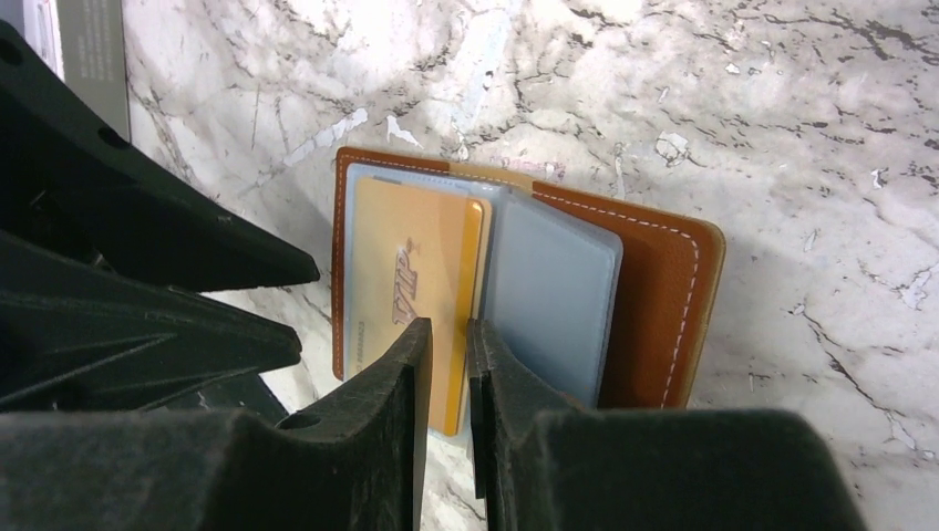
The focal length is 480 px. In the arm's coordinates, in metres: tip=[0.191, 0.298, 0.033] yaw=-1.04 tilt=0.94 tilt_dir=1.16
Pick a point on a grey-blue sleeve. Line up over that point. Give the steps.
Grey-blue sleeve: pixel (554, 288)
Where the gripper would land: (491, 313)
Error right in the picture ≈ 0.035 m
Error up in the picture ≈ 0.018 m
Picture right, in the arm's axes = (cos(yaw), sin(yaw)) = (cos(-1.04), sin(-1.04)) = (0.506, -0.862)
Picture up, in the arm's axes = (-sin(yaw), cos(yaw)) = (0.862, 0.506)
Move = error right · picture right + error up · picture up = 0.035 · (0.506, -0.862) + 0.018 · (0.862, 0.506) = (0.033, -0.021) m
Goal = tip + move = (0.191, 0.298) + (0.033, -0.021) = (0.224, 0.277) m
Distance to move = √(0.033² + (-0.021)²) = 0.039 m
Lined up before the move (within 0.02 m)? 0.039 ≥ 0.02, so no
